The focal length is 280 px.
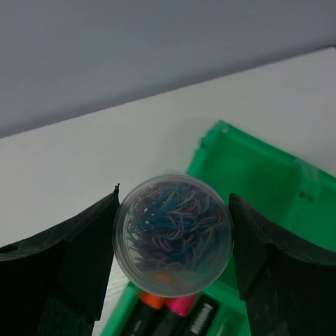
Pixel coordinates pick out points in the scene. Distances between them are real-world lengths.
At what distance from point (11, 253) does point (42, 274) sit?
0.011 m

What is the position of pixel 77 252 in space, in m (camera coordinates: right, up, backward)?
(-0.030, -0.028, -0.093)

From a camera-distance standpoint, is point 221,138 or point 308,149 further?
point 308,149

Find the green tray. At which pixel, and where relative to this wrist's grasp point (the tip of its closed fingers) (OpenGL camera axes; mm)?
(269, 182), offset (130, -1, -202)

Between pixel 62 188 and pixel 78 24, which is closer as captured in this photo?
pixel 78 24

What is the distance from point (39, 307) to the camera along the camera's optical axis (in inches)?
2.78

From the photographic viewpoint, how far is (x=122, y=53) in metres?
0.307

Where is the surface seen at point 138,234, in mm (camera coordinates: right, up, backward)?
(-13, -31, -130)

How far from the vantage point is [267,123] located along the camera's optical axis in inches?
14.87

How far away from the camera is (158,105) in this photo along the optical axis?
392 millimetres

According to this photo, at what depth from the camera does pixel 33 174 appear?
37.2 centimetres

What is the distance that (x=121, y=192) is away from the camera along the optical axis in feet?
1.185

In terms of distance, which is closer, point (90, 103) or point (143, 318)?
point (143, 318)

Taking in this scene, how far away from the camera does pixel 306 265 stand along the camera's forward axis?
0.055 meters

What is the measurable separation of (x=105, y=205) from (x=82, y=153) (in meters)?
0.268

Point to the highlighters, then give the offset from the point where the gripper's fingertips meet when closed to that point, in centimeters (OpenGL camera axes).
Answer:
[168,308], offset (-0.3, -13.8, -15.7)

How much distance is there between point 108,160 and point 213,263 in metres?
0.273

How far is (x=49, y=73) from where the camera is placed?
30.7 cm

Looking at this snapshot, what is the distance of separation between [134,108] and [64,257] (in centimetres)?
32.9

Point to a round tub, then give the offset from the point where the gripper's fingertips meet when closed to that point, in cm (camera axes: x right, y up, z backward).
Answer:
[173, 234], offset (-0.1, -1.3, 2.1)
